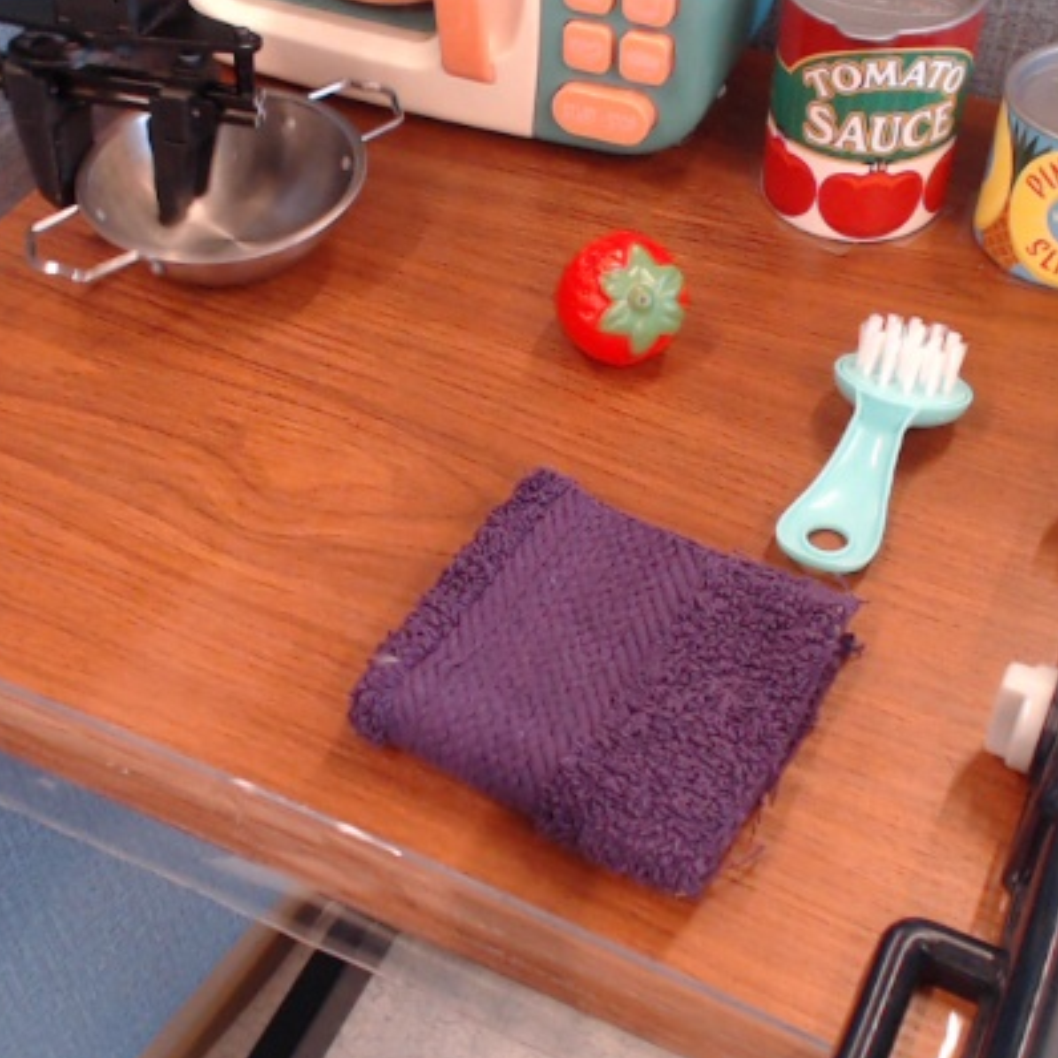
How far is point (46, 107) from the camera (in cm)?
53.9
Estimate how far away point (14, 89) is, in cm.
53.5
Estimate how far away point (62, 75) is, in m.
0.539
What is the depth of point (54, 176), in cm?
55.4
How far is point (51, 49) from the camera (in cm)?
54.3
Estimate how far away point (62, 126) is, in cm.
55.2
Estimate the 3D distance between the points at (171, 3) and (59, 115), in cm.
5.6
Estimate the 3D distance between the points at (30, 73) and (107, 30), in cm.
3.3
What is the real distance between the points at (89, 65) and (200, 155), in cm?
4.7
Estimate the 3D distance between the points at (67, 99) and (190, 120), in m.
0.055
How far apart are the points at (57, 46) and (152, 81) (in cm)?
4.1
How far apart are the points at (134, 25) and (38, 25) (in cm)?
3.4
